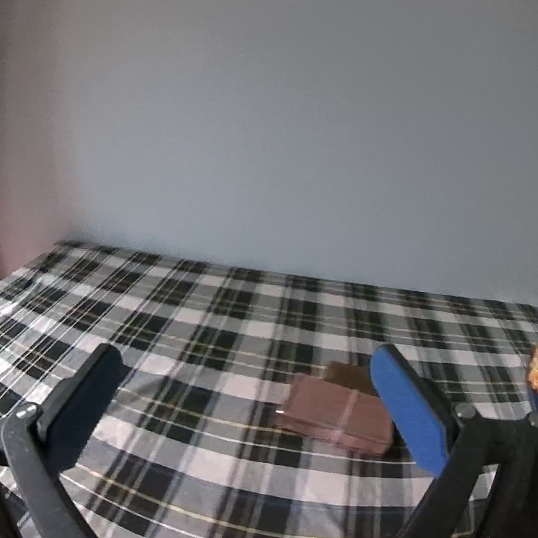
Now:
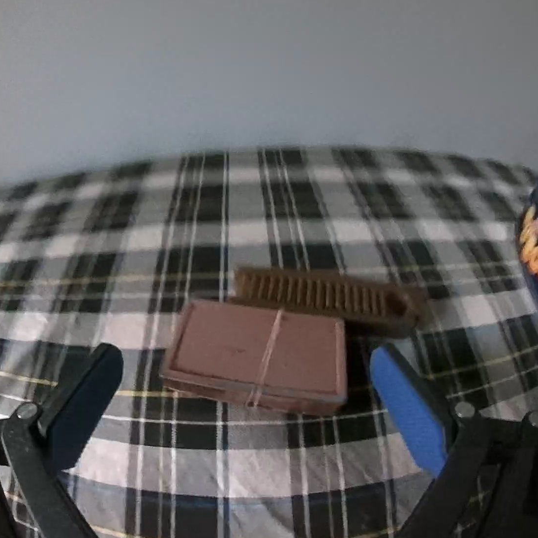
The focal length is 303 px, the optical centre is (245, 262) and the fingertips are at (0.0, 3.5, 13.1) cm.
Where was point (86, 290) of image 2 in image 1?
[210, 352]
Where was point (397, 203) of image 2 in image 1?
[440, 336]
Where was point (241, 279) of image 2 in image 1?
[330, 368]
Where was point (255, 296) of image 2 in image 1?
[338, 380]
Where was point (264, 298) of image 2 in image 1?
[344, 382]
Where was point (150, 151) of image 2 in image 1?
[261, 265]
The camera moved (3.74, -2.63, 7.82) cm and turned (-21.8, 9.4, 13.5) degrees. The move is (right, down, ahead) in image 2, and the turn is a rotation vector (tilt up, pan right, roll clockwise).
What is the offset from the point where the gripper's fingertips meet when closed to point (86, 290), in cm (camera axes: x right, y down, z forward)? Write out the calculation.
In image 1: (210, 352)
Lens distortion: too large to triangulate
Estimated depth ≈ 16.8 cm
Right of the camera ≈ -9.8 cm
Down from the camera ≈ 1.7 cm
From the fingertips = (right, down, depth) − fingertips = (-9.8, 1.7, 16.8) − (0.0, 3.5, 13.1) = (-9.8, -1.8, 3.7) cm
Between the fingers? no
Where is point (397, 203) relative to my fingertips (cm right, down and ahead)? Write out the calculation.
In image 1: (440, 336)
Lens distortion: too large to triangulate
Estimated depth ≈ 21.1 cm
Right of the camera ≈ 11.8 cm
Down from the camera ≈ -4.5 cm
From the fingertips = (right, down, depth) − fingertips = (11.8, -4.5, 21.1) − (0.0, 3.5, 13.1) = (11.8, -8.0, 8.0) cm
Between the fingers? no
